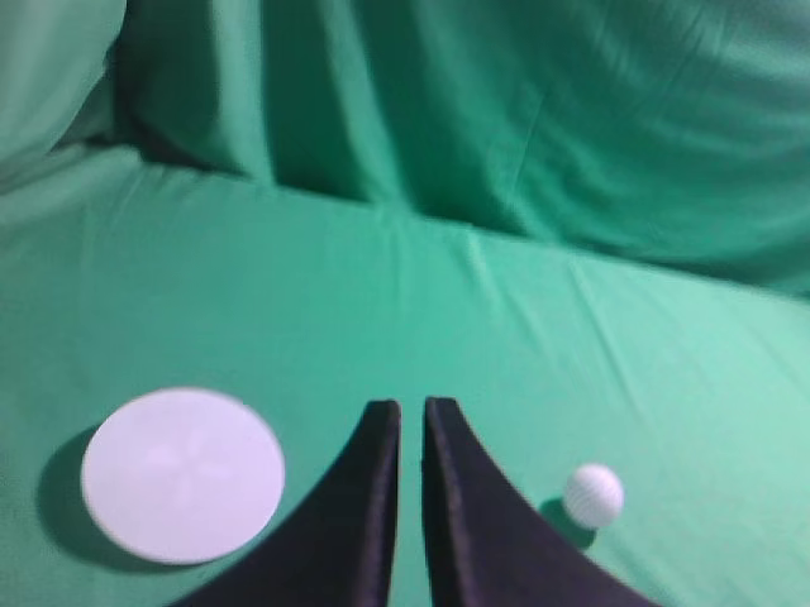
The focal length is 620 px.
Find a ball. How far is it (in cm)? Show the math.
Pixel: (595, 492)
Edges: (563, 496), (623, 496)
Size in pixels = 623 − 563 = 60 px
Actual size ≈ 4.0 cm
Depth = focal length × actual size / size in pixels = 620 × 4.0 / 60 = 41.3 cm
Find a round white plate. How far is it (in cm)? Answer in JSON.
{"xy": [184, 467], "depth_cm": 38.5}
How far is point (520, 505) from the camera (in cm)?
8.2
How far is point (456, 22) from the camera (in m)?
0.647
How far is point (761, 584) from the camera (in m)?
0.439
